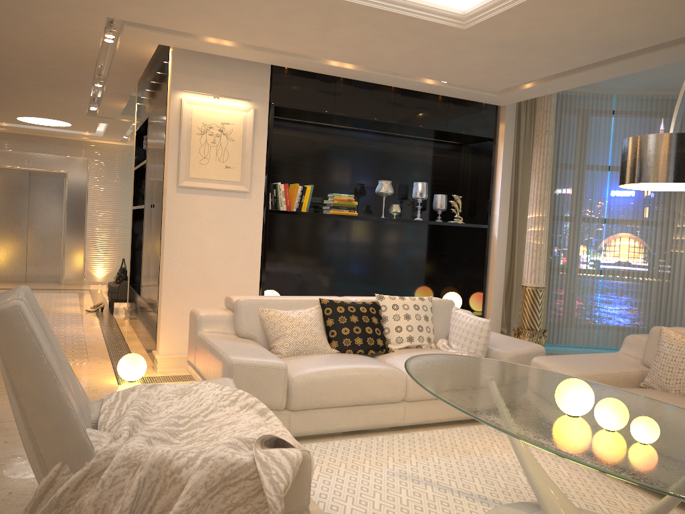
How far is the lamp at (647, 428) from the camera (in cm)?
202.3
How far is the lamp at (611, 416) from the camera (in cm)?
214.8
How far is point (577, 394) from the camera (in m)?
2.23
